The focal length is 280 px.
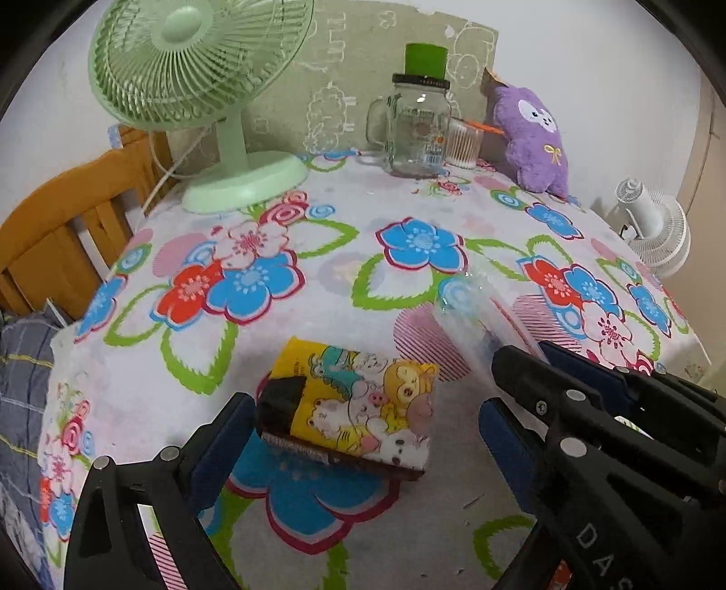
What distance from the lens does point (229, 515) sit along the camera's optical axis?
91mm

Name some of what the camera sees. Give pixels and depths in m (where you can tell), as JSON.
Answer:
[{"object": "yellow cartoon-printed tissue pack", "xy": [354, 408], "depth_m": 0.107}, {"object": "wooden chair", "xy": [59, 227]}, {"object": "flowered tablecloth", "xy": [317, 272], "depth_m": 0.197}]

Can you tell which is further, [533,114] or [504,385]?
[533,114]

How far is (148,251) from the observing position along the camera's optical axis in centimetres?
21.8

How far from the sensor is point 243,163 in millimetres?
283

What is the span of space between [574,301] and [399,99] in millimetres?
287

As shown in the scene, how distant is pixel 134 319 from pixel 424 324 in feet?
0.698

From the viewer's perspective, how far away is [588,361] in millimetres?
88

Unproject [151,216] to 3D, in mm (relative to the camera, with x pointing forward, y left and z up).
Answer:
(272, 284, 133)

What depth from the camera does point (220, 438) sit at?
7.9cm

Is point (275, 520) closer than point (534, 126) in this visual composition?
Yes

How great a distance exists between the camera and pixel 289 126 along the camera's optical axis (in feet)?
1.169

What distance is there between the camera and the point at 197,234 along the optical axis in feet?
0.767

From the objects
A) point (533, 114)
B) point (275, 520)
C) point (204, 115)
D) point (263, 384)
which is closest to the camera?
point (275, 520)

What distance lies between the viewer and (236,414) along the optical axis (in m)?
0.092

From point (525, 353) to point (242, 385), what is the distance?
13.6 centimetres

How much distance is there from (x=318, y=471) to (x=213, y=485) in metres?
0.052

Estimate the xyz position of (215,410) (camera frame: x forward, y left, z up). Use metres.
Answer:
(0.124, 0.078, -0.049)
